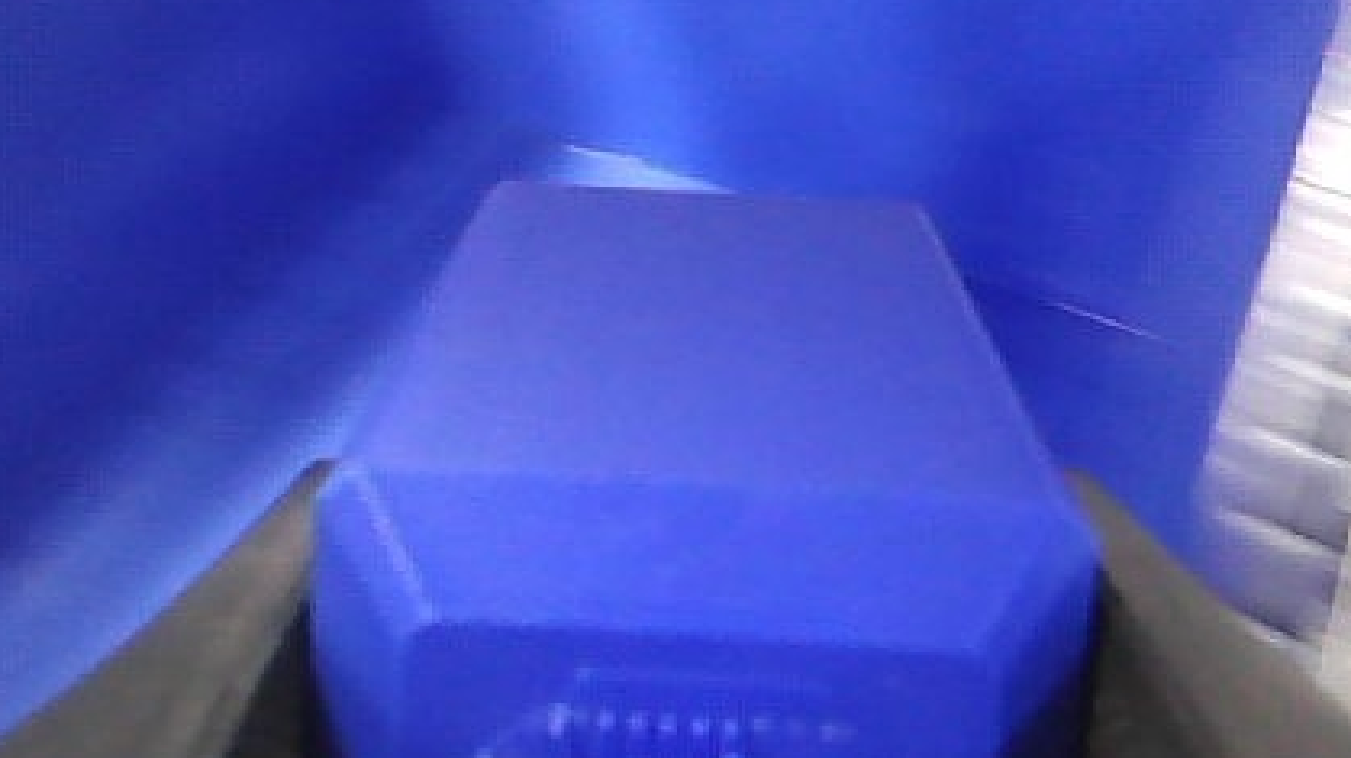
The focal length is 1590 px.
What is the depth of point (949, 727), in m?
0.093
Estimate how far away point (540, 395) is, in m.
0.109
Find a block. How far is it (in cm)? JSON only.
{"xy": [704, 562], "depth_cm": 9.4}
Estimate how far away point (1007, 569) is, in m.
0.097
